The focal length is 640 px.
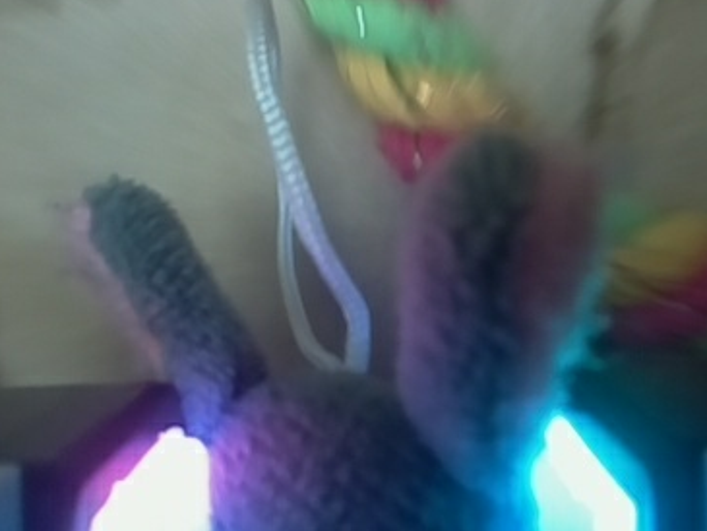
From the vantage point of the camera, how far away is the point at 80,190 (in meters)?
0.10

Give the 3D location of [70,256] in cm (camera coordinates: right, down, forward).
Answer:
(-4.6, -0.1, 10.1)

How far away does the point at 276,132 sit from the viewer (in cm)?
9.5

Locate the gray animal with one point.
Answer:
(368, 500)

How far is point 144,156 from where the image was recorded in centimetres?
9.7

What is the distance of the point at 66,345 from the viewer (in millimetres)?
105

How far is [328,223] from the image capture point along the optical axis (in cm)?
9.8

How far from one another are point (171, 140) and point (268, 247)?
22 mm

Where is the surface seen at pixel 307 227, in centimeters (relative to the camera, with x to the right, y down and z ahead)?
(-0.7, -0.6, 9.7)

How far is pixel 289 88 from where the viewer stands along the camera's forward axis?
0.09 metres

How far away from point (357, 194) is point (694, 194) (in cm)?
4.9

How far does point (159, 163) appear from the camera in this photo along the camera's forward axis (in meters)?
0.10

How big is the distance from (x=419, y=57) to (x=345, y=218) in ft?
0.09

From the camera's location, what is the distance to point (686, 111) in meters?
0.09

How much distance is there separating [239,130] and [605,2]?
57mm
